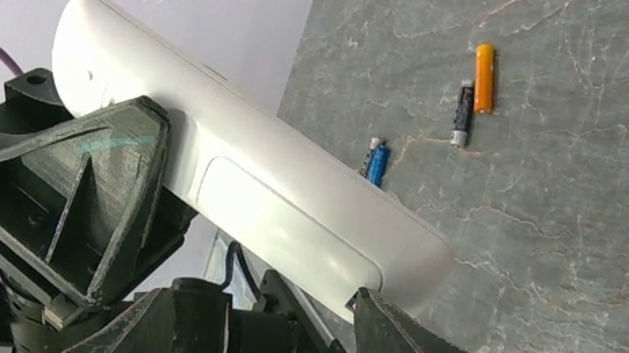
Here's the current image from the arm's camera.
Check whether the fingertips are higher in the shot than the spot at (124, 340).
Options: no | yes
yes
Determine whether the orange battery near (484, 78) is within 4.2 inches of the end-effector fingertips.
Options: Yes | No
No
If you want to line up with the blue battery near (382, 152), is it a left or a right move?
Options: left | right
right
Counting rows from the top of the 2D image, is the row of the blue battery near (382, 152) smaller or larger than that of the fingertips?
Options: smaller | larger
smaller
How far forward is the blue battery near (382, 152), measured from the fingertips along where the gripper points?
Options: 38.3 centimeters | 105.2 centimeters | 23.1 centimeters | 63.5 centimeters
23.1 centimeters
